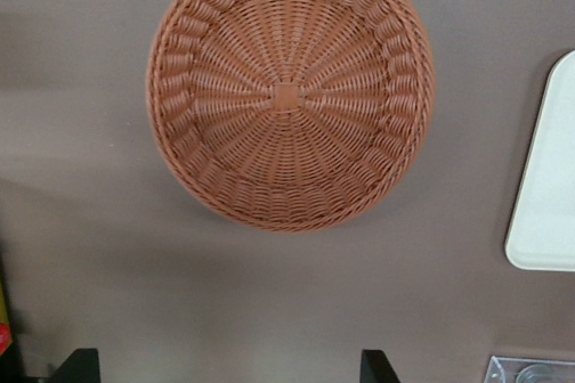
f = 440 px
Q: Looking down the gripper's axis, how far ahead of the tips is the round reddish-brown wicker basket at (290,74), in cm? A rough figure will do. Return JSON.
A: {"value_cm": 35}
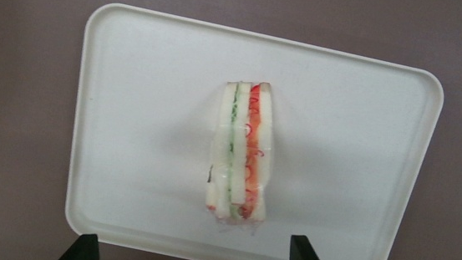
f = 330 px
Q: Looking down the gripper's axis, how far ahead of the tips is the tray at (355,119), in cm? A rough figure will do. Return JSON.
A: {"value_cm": 19}
